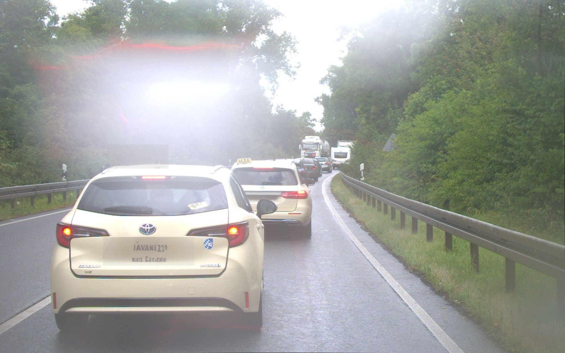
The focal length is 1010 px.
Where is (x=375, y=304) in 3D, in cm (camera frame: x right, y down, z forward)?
(100, 137, 1060)

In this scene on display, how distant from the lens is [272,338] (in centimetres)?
828

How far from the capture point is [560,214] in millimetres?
22363

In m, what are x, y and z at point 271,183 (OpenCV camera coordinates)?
(-0.16, 0.19, 18.18)

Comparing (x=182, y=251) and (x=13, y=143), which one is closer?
(x=182, y=251)

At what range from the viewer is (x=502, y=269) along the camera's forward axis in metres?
13.0

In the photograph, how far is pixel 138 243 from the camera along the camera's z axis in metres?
7.68

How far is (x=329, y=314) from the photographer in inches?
383

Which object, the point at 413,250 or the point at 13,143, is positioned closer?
the point at 413,250

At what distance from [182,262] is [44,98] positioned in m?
36.7

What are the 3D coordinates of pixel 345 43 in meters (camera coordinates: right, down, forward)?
(3.91, -7.77, 61.19)

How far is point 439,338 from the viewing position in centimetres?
853

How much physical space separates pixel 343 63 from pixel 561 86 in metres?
40.8

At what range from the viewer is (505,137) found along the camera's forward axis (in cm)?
2462

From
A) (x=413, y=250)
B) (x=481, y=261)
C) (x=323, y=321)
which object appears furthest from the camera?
(x=413, y=250)

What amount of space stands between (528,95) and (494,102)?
1.65 meters

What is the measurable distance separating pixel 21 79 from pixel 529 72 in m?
25.7

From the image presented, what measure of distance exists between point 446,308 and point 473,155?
57.7ft

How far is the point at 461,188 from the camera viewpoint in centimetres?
2786

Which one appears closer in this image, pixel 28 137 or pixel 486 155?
pixel 486 155

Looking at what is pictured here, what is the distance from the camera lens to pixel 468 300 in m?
10.2

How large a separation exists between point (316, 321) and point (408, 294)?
2.11 meters

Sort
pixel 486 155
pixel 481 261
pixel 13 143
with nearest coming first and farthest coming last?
pixel 481 261, pixel 486 155, pixel 13 143
